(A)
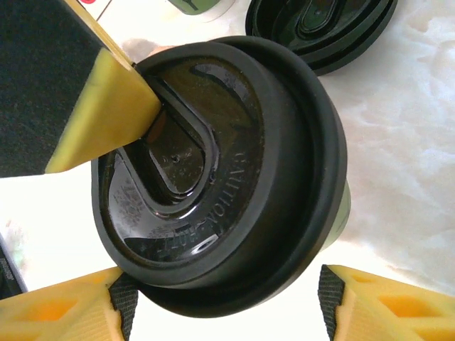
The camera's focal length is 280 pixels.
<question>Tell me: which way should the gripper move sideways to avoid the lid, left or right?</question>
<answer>left</answer>
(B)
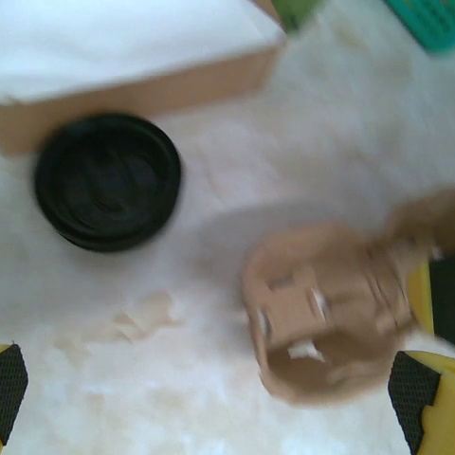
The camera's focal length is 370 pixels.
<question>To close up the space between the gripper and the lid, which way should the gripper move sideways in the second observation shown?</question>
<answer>left</answer>
